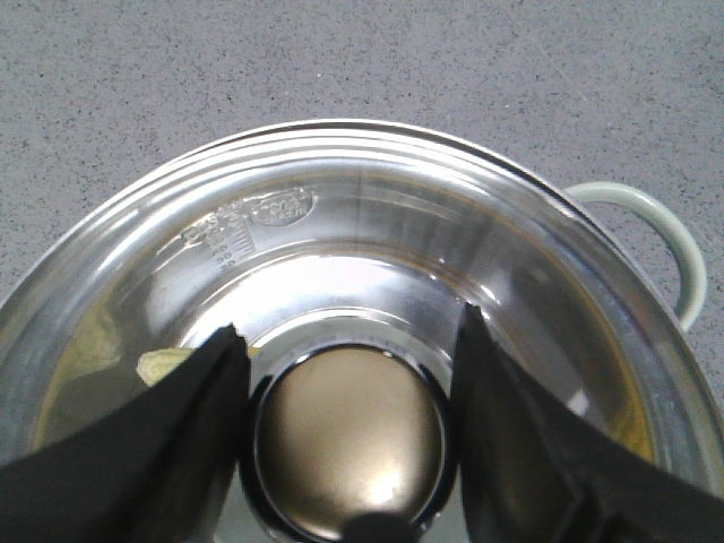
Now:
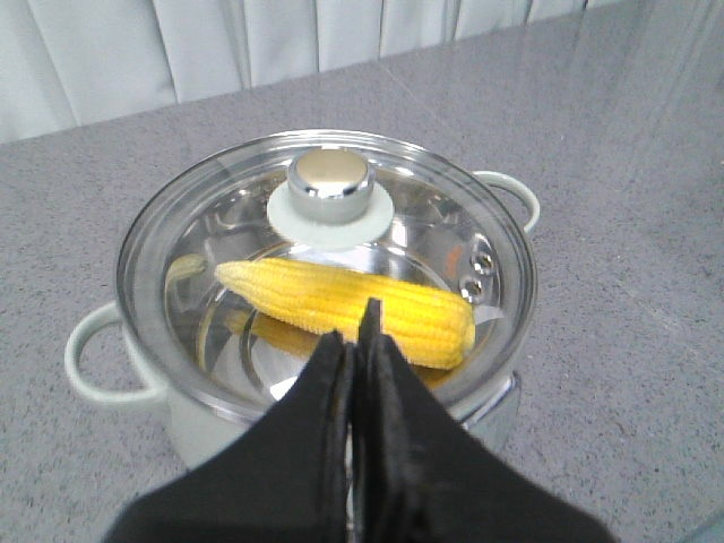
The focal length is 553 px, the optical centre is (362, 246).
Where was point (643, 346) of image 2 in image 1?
out of view
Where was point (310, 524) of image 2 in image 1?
on the gripper
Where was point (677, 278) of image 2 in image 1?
out of view
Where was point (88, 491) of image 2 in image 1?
out of view
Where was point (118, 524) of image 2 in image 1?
on the gripper
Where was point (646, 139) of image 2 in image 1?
out of view
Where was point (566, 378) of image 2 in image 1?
hidden
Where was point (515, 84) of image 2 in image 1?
out of view
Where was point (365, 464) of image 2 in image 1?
on the gripper
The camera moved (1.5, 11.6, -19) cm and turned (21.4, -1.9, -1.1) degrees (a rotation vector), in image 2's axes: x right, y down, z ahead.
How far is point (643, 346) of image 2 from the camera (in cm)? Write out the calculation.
In image 1: out of view, so can't triangulate
Depth ≈ 45.1 cm
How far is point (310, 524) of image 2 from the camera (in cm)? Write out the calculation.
In image 1: it moves with the camera, so can't triangulate
Depth ≈ 5.3 cm
